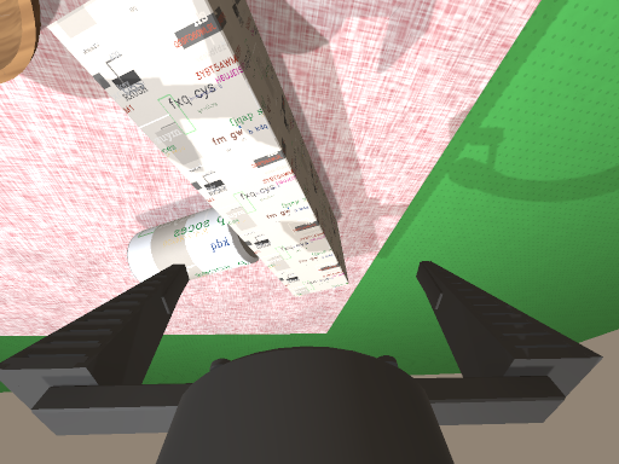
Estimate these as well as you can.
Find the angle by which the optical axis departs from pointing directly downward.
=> 50°
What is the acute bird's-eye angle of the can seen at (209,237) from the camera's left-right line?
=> 19°
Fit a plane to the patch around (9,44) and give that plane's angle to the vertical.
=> 28°
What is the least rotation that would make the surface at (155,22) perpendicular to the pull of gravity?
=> 0°
